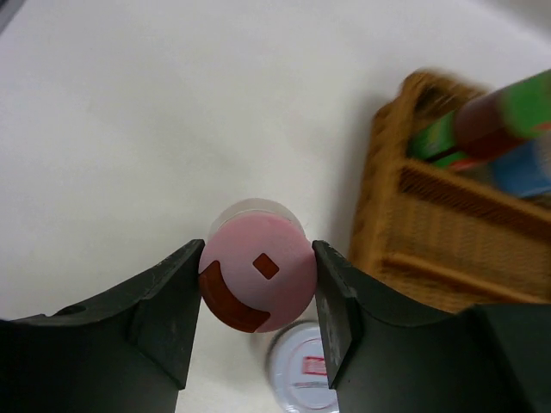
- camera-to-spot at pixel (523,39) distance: 43.7cm
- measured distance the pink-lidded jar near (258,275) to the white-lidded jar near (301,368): 12.7cm
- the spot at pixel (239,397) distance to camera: 29.8cm
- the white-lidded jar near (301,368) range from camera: 22.0cm
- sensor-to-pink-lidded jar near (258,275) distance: 12.4cm
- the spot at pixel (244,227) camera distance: 12.5cm
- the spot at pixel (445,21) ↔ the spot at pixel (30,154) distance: 48.9cm
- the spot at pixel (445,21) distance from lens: 41.6cm
